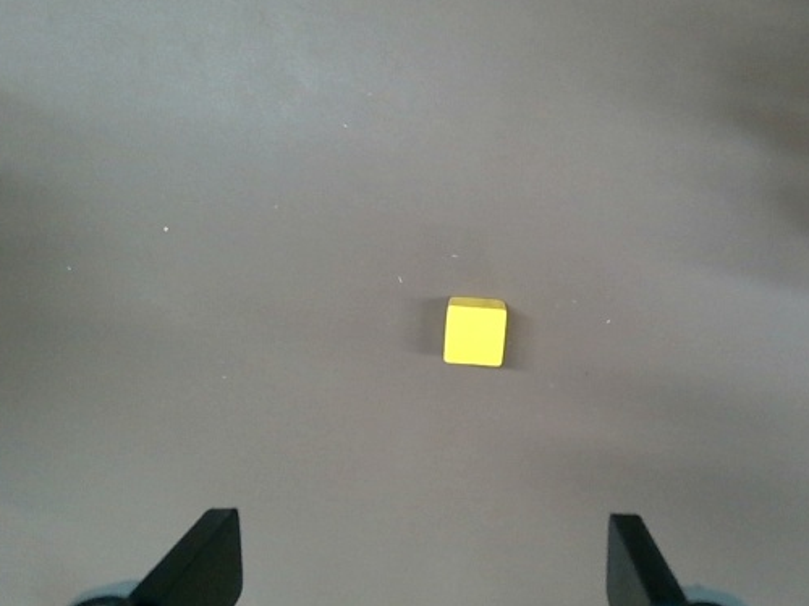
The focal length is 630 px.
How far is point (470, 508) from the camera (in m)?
0.607
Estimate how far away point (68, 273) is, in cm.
57.9
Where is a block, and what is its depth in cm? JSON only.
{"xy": [476, 322], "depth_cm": 52.3}
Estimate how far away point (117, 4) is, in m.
0.534
